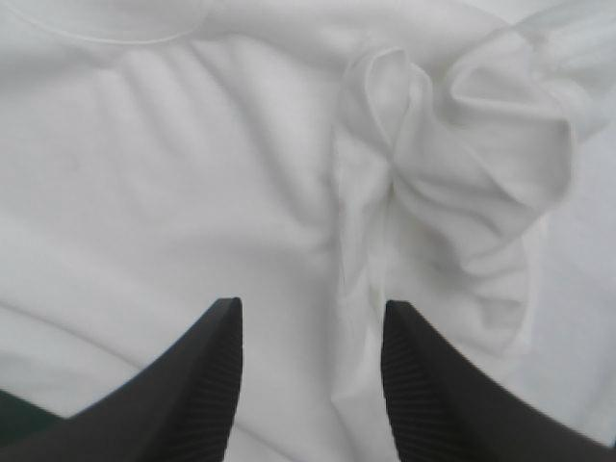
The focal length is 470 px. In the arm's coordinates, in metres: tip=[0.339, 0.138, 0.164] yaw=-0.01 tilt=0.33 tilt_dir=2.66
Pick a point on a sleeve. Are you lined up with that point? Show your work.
Sleeve: at (454, 158)
Where the gripper would land: (363, 253)
Offset right in the picture ~ 0.032 m
Offset up in the picture ~ 0.040 m
Picture right, in the arm's axes = (cos(yaw), sin(yaw)) = (cos(-0.01), sin(-0.01)) = (1.000, -0.010)
Picture up, in the arm's axes = (-sin(yaw), cos(yaw)) = (0.010, 1.000)
Move = offset right * picture right + offset up * picture up = 0.032 * (1.000, -0.010) + 0.040 * (0.010, 1.000) = (0.032, 0.040) m
Target = tip + move = (0.339, 0.138) + (0.032, 0.040) = (0.371, 0.178) m
Length of the move = sqrt(0.032**2 + 0.040**2) = 0.051 m
Lined up (within 0.02 m)? 0.051 >= 0.02, so no
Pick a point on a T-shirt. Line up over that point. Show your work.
T-shirt: at (320, 161)
Where the gripper would land: (363, 253)
Offset right in the picture ~ -0.018 m
Offset up in the picture ~ 0.036 m
Picture right, in the arm's axes = (cos(yaw), sin(yaw)) = (cos(-0.01), sin(-0.01)) = (1.000, -0.010)
Picture up, in the arm's axes = (-sin(yaw), cos(yaw)) = (0.010, 1.000)
Move = offset right * picture right + offset up * picture up = -0.018 * (1.000, -0.010) + 0.036 * (0.010, 1.000) = (-0.018, 0.036) m
Target = tip + move = (0.339, 0.138) + (-0.018, 0.036) = (0.321, 0.174) m
Length of the move = sqrt((-0.018)**2 + 0.036**2) = 0.040 m
Lined up before moving (within 0.02 m)? 0.040 >= 0.02, so no
